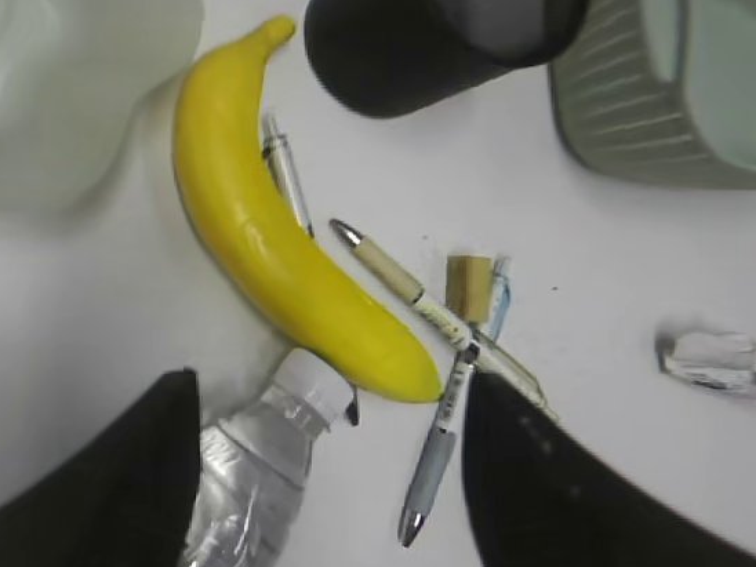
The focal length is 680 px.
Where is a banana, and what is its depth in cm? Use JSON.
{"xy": [237, 211], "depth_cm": 25.8}
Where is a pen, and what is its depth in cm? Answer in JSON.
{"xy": [491, 359], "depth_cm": 32.5}
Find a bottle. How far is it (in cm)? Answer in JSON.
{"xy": [255, 450], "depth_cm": 25.3}
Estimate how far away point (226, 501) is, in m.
0.243
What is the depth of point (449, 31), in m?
0.241
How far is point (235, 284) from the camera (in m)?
0.290
